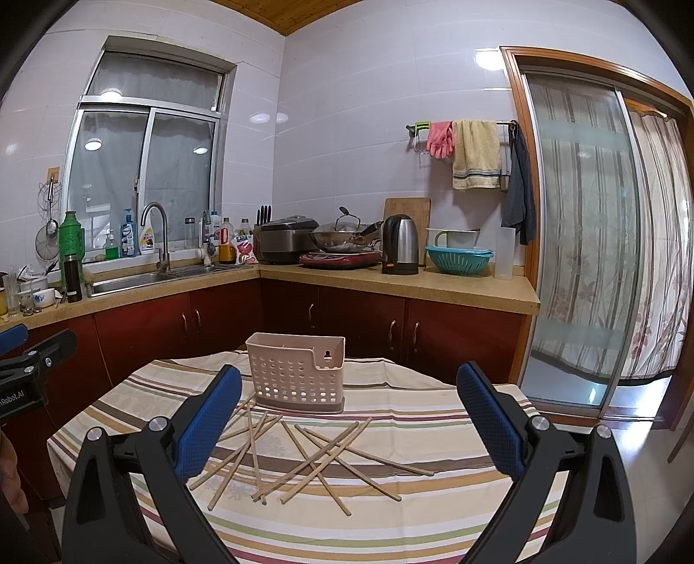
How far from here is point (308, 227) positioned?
1357mm

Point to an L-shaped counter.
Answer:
(434,282)

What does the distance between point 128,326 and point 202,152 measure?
1.39m

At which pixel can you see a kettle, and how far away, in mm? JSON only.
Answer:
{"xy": [401, 245], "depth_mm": 977}

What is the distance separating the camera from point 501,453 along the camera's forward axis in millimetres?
67

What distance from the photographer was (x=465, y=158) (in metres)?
1.04

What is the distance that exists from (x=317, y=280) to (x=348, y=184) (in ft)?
2.63

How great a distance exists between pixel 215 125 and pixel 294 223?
3.669 ft

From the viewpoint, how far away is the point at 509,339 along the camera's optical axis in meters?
0.67

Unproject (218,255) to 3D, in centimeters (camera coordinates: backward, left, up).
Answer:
(-143.1, 76.6, 22.0)

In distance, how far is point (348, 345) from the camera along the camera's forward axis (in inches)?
38.88

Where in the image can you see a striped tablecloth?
(391, 521)

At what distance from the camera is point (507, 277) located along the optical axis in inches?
37.02

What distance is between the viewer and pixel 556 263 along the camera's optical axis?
112.9 cm

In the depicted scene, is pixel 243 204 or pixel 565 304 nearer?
pixel 565 304

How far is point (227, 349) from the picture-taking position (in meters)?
1.08

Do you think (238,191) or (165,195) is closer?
(165,195)

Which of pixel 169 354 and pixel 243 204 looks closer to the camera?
pixel 169 354

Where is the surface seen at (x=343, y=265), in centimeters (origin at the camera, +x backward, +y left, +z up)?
(-111.5, 2.0, 11.5)

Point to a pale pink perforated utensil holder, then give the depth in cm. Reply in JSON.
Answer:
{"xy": [297, 373], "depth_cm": 47.0}

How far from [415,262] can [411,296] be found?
0.838 ft

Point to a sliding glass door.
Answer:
(577,243)
